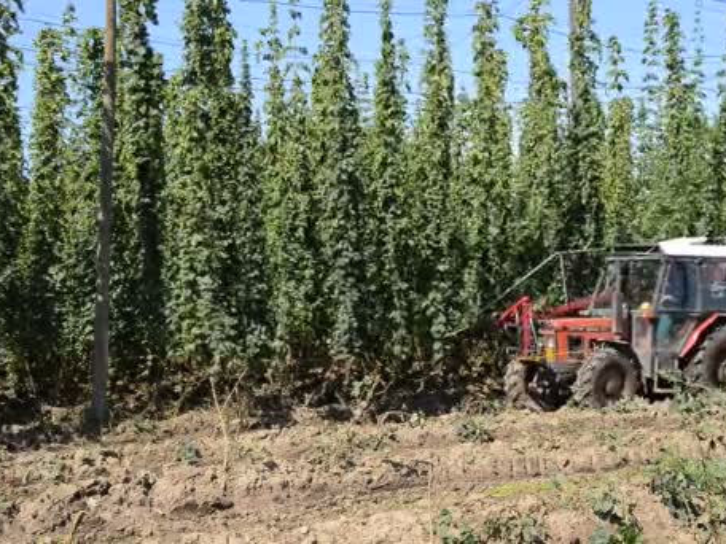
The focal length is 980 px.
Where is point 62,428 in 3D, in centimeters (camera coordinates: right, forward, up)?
(-360, 1181, -188)

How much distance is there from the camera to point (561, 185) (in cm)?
1623

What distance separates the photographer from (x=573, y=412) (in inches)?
482

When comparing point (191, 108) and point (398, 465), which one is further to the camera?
point (191, 108)

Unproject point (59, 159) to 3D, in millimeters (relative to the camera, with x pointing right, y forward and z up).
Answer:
(-4681, 15187, 1732)

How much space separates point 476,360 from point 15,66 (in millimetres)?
8052

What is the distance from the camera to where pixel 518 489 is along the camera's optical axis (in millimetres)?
8711

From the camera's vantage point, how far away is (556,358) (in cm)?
1327

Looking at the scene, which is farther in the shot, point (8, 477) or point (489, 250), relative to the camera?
point (489, 250)

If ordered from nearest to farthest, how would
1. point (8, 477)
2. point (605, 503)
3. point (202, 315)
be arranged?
point (605, 503), point (8, 477), point (202, 315)

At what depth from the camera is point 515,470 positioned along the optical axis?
9.48 m

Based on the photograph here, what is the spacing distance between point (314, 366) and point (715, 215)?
8.28m

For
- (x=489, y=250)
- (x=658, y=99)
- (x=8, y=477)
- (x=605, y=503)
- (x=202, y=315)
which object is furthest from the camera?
(x=658, y=99)

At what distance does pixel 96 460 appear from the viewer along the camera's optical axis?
9.10 m

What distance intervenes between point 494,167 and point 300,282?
401 cm

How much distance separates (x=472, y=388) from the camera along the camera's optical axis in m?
15.1

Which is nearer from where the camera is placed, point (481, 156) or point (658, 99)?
point (481, 156)

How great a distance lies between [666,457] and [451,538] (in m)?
3.53

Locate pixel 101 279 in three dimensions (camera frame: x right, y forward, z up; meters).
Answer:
(-3.16, 11.89, -0.09)

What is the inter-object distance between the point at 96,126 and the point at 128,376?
12.2 feet

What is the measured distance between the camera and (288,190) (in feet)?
48.5

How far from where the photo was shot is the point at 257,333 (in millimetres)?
13102

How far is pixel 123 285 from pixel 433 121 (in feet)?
17.2
